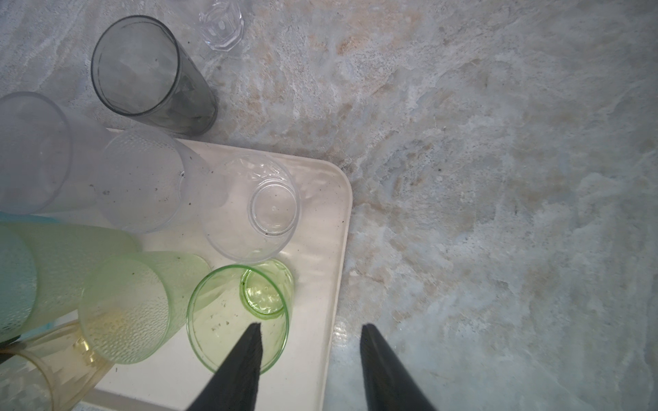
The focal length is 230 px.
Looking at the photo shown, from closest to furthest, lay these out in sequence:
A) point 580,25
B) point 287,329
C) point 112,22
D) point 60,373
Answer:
point 287,329 < point 60,373 < point 580,25 < point 112,22

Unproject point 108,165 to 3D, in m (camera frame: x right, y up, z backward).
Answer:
(-0.152, 0.027, -0.173)

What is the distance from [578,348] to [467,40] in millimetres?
292

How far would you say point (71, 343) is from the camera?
0.646 ft

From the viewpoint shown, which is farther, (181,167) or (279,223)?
(279,223)

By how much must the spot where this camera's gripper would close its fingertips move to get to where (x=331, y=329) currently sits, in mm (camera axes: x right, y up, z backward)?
(20, -63, -131)

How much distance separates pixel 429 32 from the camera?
23.5 centimetres

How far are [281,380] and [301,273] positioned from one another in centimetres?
10.2

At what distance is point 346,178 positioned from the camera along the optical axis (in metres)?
0.22

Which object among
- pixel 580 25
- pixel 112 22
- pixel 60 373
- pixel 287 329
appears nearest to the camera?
pixel 287 329

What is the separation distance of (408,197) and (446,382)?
0.17 m

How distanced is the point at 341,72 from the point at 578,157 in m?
0.24

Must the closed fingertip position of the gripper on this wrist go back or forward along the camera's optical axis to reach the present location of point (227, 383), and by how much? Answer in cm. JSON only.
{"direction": "back", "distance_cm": 3.0}

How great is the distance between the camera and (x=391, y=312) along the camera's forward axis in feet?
0.75

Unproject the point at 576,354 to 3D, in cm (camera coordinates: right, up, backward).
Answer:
(24.4, -12.9, -21.3)

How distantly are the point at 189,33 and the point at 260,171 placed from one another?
0.567 ft

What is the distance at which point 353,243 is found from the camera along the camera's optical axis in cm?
23.6

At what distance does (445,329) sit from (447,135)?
0.587 feet

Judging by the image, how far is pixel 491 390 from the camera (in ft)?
0.72

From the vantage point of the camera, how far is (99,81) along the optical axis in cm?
18.4

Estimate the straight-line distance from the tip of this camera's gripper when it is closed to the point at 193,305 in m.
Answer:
0.11

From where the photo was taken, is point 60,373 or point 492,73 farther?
point 492,73

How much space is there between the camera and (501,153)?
0.23 metres

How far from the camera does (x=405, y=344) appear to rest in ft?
0.75

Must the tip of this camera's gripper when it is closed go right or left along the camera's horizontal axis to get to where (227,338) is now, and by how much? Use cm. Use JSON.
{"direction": "left", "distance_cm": 6.8}

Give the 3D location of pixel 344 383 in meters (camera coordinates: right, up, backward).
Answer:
(0.033, -0.168, -0.231)
